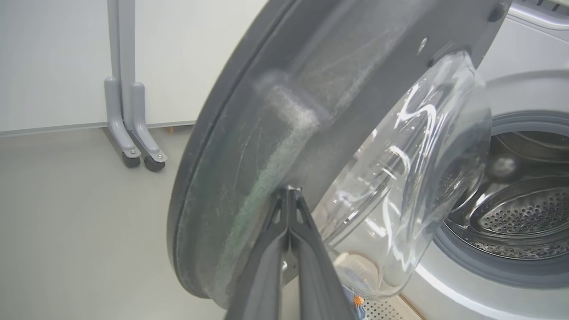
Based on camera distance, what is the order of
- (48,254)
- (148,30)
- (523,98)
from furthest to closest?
(148,30) > (48,254) > (523,98)

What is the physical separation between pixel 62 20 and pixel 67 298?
2.194ft

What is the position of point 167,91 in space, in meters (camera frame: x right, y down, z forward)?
(-0.420, -0.277, 0.765)

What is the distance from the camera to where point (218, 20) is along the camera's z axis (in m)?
0.727

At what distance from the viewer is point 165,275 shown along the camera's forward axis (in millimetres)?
516

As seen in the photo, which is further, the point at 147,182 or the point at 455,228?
the point at 147,182

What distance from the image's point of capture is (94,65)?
2.025 ft

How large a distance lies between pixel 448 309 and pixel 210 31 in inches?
41.11

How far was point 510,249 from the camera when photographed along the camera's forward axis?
0.424 meters

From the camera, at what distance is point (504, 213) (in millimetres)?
424

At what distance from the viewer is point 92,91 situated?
654 millimetres

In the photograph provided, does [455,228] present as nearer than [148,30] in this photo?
Yes

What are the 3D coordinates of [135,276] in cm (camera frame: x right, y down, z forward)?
(-34.9, 24.9, 49.1)

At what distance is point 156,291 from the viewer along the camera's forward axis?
0.484 m

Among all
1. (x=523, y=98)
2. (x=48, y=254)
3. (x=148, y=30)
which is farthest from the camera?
(x=148, y=30)

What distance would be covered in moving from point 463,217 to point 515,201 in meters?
0.094

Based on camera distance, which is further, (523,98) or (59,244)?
(59,244)

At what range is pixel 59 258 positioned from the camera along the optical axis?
1.504 ft

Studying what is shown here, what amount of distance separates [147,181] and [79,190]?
0.571 ft

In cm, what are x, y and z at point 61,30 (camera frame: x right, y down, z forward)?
(-58.9, -36.5, 52.8)

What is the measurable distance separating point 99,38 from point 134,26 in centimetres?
10.4

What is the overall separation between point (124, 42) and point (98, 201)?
462 millimetres

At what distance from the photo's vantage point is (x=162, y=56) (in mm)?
687
